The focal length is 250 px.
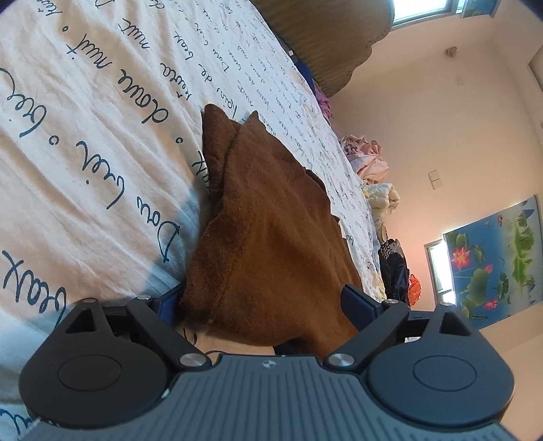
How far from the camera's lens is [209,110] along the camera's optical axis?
0.201 m

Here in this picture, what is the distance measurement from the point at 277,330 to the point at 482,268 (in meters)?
2.779

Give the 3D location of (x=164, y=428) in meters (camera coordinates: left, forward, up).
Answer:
(0.021, 0.036, -0.041)

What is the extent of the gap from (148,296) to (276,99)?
17.14 inches

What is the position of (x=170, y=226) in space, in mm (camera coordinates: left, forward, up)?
(57, 141, 0)

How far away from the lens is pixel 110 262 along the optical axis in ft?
0.324

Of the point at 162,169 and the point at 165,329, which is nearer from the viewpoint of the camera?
the point at 165,329

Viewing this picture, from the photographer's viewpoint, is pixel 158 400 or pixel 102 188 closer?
pixel 158 400

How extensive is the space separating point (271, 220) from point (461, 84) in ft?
9.414

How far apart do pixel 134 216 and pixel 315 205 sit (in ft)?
0.929

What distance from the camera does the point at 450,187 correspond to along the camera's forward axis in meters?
1.953

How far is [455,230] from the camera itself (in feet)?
6.486

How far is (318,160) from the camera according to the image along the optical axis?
0.596 metres

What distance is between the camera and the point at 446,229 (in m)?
2.024

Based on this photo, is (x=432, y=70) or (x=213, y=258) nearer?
(x=213, y=258)

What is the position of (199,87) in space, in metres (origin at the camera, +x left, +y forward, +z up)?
(0.066, 0.212, 0.136)

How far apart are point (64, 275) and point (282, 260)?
179 mm

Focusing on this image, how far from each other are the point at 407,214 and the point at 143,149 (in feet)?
8.205

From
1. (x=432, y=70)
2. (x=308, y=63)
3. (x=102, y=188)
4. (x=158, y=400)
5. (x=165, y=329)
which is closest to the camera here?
(x=158, y=400)

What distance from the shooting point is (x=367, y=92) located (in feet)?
7.070

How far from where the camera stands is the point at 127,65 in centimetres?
12.6

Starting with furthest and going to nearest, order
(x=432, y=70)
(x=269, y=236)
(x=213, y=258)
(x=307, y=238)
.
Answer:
(x=432, y=70), (x=307, y=238), (x=269, y=236), (x=213, y=258)

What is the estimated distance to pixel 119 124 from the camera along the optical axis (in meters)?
0.122
